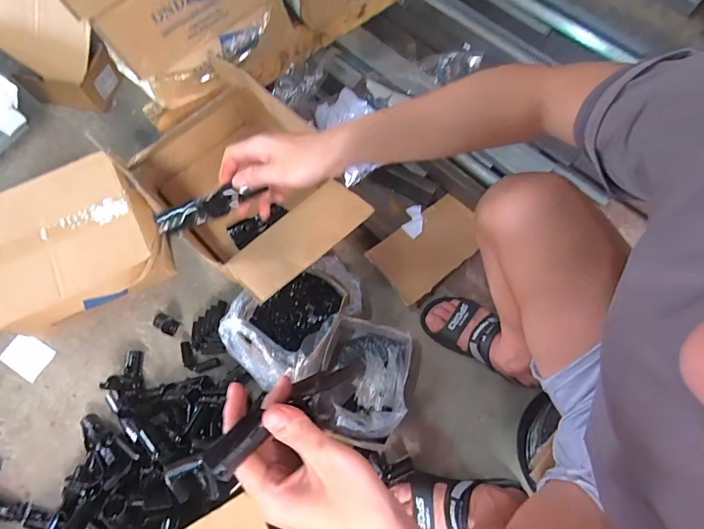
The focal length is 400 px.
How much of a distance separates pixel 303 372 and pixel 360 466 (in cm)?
44.2

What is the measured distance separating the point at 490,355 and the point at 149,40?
0.803 m

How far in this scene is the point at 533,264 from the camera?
446 mm

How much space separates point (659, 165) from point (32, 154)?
1.219 meters

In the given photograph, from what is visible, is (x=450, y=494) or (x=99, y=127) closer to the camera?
(x=450, y=494)

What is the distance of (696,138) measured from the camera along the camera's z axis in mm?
269

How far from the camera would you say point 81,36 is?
892mm

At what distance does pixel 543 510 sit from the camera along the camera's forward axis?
0.461 metres

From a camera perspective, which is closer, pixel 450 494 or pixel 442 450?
pixel 450 494

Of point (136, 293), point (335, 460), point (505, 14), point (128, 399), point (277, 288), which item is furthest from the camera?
point (505, 14)

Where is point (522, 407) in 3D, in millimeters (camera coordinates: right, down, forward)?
(326, 273, 769)

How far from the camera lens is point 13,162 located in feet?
3.212

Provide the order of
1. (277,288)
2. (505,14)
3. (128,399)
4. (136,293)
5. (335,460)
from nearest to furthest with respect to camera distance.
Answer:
(335,460), (277,288), (128,399), (136,293), (505,14)

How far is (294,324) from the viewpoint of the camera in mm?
821

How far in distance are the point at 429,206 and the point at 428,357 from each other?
333 millimetres

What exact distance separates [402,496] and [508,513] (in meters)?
0.188

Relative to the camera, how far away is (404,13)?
102.9cm

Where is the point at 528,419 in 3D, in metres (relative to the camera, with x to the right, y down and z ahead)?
(0.335, 0.294, 0.763)

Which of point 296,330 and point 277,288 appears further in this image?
point 296,330

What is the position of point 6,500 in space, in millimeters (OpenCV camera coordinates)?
(-629, 429, 733)

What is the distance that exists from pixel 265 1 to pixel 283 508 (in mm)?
804

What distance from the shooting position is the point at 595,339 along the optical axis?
1.568 ft

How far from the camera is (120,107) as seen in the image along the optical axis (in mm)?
1037
